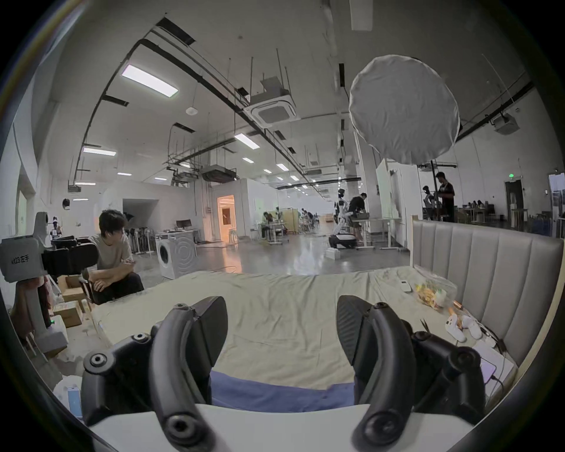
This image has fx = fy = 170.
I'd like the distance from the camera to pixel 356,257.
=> About 3148 millimeters
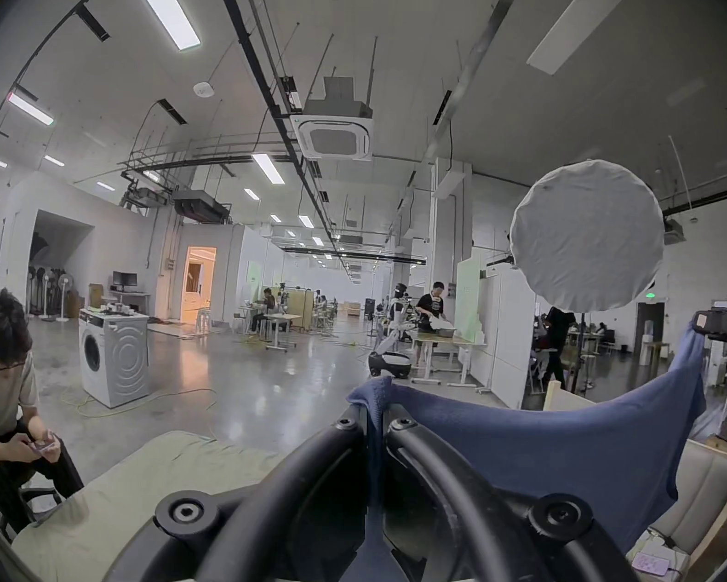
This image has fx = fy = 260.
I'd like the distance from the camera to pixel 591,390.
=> About 3257 millimeters
